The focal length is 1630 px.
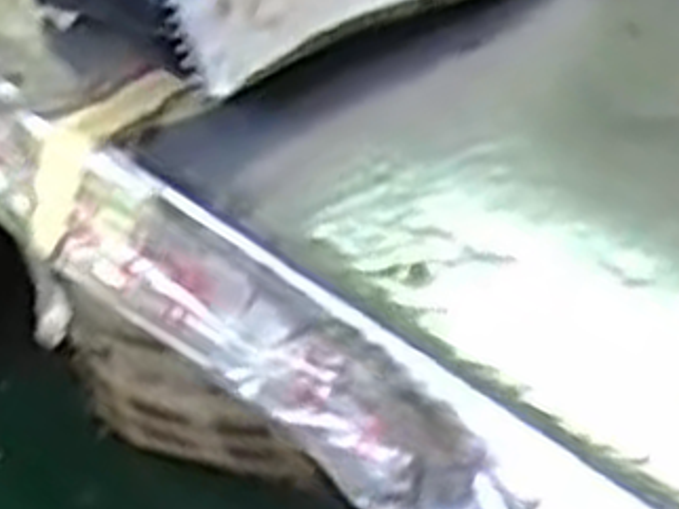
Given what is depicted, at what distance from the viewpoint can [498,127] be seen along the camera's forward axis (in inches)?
24.61

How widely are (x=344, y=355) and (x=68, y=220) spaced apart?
15.0 centimetres

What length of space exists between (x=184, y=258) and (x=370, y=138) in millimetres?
88

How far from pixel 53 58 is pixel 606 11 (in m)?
0.233

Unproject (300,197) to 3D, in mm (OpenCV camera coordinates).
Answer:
(-14, -21, 599)

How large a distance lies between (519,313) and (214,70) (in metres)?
0.153

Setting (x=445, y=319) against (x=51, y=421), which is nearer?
(x=445, y=319)

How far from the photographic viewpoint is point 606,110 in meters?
0.623

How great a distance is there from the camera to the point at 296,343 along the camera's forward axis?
555 mm

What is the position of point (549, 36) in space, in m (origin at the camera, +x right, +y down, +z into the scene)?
(0.084, -0.087, 0.659)

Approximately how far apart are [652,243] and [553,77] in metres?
0.101

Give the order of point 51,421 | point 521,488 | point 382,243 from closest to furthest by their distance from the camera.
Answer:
1. point 521,488
2. point 382,243
3. point 51,421

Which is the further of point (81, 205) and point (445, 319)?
point (81, 205)

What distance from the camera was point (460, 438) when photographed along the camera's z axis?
510 mm

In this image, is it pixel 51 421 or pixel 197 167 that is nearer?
pixel 197 167

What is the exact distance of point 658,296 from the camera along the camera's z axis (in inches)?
21.50

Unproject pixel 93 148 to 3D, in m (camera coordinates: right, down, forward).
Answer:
(-0.095, -0.041, 0.625)

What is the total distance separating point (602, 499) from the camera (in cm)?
48.9

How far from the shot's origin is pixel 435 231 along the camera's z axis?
58.2 cm

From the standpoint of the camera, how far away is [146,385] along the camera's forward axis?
131.9cm

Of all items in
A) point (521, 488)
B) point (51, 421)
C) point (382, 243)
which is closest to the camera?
point (521, 488)

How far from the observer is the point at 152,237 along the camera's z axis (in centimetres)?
60.3

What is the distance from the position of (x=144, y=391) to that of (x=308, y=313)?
79.3cm
